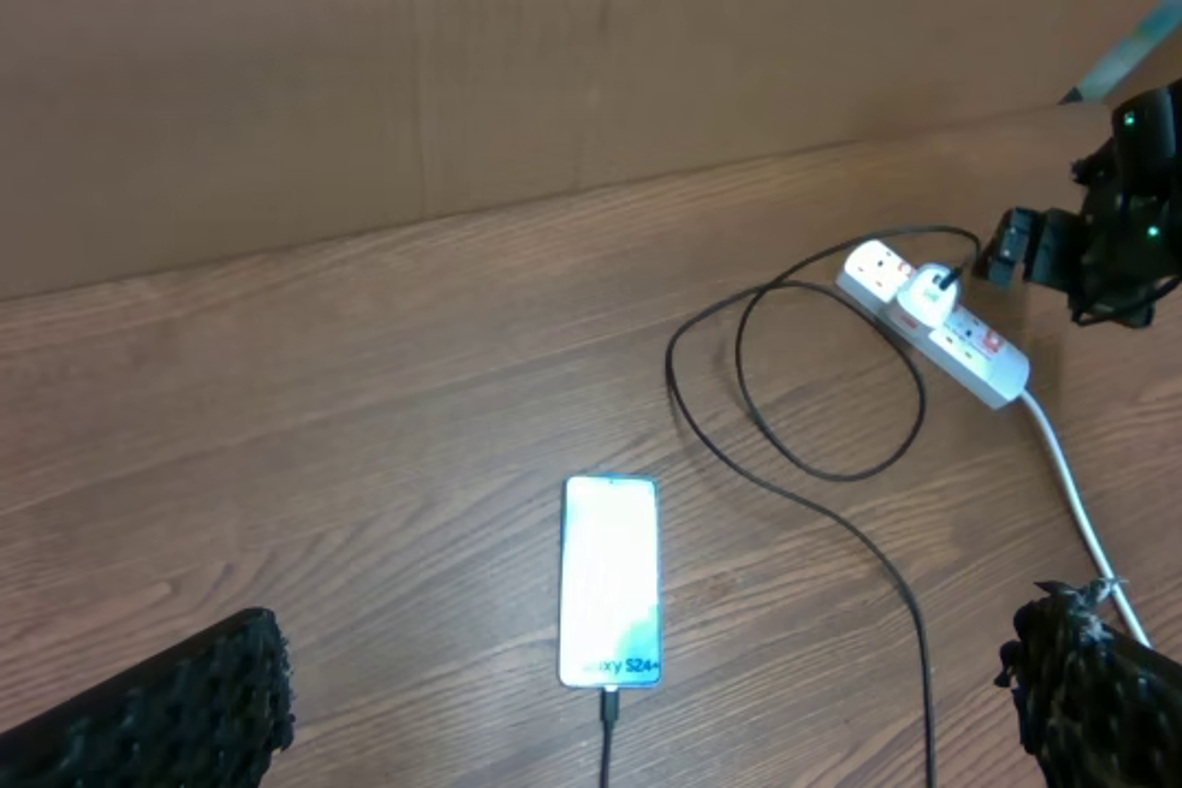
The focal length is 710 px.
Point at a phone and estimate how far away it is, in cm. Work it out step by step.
Location: (609, 627)
Endpoints: (610, 476), (610, 686)
Size in the image = 686 - 476 = 210 px
Real size ~ 15.8 cm
Distance from the camera = focal length * real size / size in the image = 710 * 15.8 / 210 = 53.4 cm
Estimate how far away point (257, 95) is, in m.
0.481
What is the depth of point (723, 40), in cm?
60.2
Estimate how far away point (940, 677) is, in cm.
57.3
